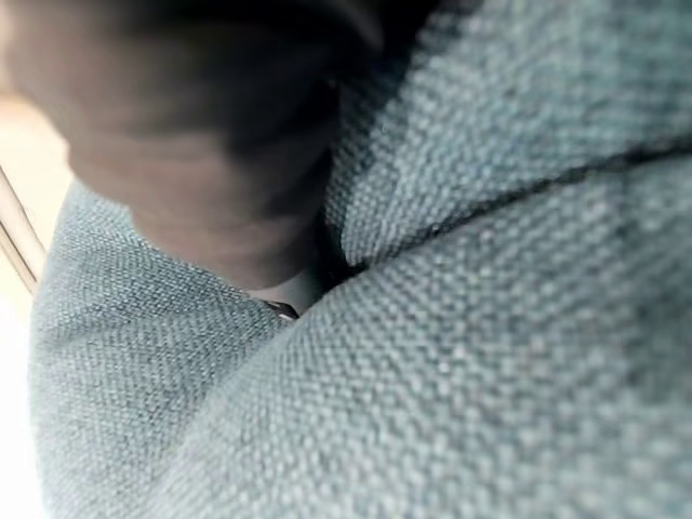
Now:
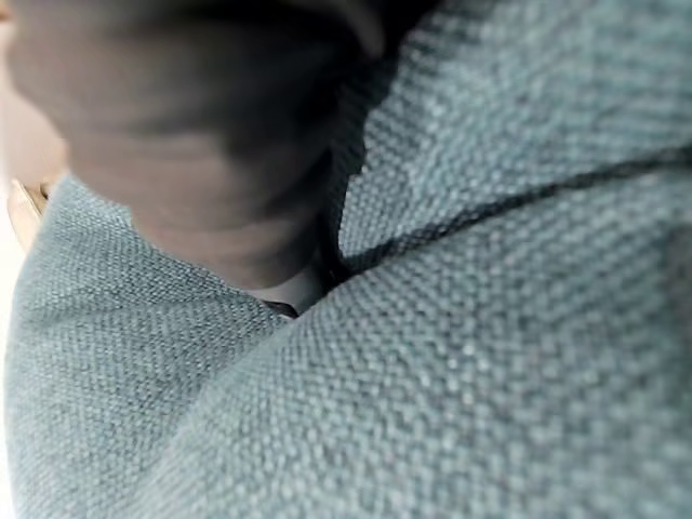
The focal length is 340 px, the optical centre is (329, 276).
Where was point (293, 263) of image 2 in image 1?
on the gripper
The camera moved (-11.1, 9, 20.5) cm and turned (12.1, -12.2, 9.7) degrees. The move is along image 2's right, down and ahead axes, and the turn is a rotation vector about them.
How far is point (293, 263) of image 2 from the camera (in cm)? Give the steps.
Same point in image 1: it moves with the camera, so can't triangulate
Depth ≈ 7.5 cm
